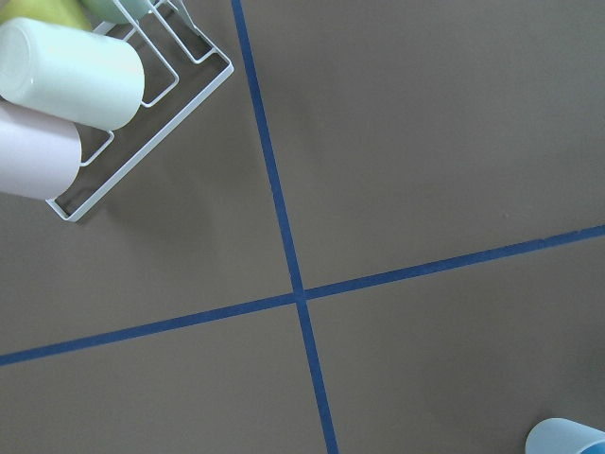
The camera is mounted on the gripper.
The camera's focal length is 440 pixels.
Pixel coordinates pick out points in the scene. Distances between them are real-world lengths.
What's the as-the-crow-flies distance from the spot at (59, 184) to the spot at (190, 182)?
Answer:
Approximately 4.8 inches
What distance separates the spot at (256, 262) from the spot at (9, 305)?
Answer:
Approximately 9.8 inches
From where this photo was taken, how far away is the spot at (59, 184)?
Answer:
Approximately 13.6 inches
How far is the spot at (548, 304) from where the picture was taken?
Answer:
Approximately 15.8 inches
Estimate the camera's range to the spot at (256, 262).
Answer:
Approximately 16.6 inches
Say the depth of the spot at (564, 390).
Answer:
Approximately 15.4 inches
